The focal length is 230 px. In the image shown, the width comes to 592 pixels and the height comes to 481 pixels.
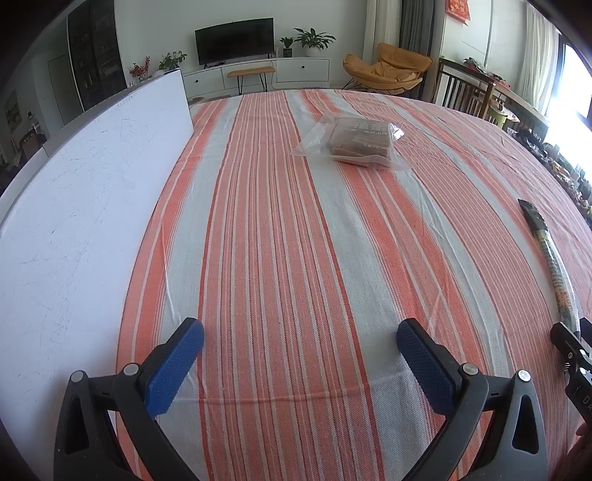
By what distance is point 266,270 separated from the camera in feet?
0.435

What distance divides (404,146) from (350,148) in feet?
0.311

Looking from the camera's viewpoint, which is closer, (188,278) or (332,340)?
(332,340)

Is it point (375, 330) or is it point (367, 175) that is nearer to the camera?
point (375, 330)

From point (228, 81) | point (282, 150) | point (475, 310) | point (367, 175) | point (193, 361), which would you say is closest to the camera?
point (193, 361)

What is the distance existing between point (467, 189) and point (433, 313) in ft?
0.536

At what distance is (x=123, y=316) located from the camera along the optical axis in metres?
0.110

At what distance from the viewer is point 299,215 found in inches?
6.23

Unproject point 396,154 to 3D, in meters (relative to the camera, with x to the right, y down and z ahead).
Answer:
(0.106, -0.110, 0.217)

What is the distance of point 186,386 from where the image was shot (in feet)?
0.298

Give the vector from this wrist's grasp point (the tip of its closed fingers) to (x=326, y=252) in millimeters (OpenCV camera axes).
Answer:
(17, -36, 10)

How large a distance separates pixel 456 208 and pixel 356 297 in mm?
137

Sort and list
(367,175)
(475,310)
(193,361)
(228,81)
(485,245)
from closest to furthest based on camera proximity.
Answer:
(193,361) < (475,310) < (485,245) < (367,175) < (228,81)

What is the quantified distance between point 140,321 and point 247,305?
7.1cm

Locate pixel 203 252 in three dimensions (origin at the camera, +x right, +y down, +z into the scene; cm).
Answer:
(-6.3, -0.1, 14.0)

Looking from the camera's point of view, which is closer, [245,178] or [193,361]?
[193,361]

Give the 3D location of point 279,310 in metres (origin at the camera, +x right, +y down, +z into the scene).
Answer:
(-0.010, 0.030, 0.118)

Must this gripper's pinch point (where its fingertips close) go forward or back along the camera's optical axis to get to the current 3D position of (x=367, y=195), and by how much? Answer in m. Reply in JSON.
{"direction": "forward", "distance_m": 0.041}

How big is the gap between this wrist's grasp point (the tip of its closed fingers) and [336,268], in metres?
0.035

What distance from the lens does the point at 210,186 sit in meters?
0.182

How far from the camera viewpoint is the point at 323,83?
2041 mm

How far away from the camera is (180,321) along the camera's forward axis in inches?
4.42

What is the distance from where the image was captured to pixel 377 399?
89 mm

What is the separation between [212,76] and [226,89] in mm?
240

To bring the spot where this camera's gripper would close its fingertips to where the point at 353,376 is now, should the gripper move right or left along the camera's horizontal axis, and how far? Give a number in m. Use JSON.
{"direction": "right", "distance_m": 0.026}

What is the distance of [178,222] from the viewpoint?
0.157 meters

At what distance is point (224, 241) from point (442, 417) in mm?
171
